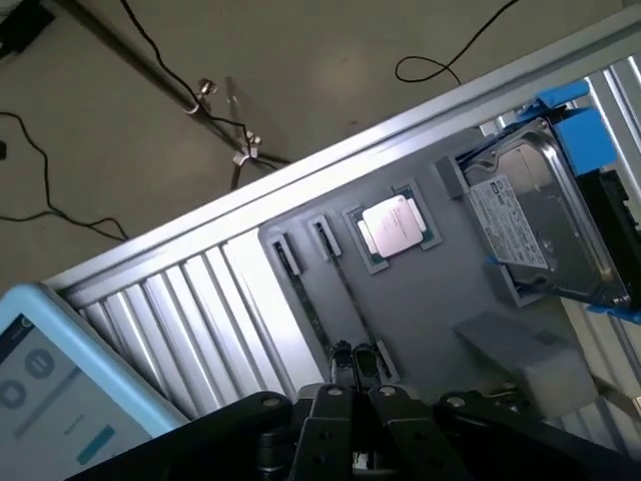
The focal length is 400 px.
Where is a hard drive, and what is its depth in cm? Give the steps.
Position in the image: (539, 227)
Edge pixels: (498, 140), (571, 296)
Size in pixels = √((571 − 498)² + (296 − 140)²) = 172 px
Physical size ≈ 9.6 cm
Distance from the camera = focal length × physical size / size in pixels = 400 × 9.6 / 172 = 22.3 cm
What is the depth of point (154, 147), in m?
1.237
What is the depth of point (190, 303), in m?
0.351
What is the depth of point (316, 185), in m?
0.342
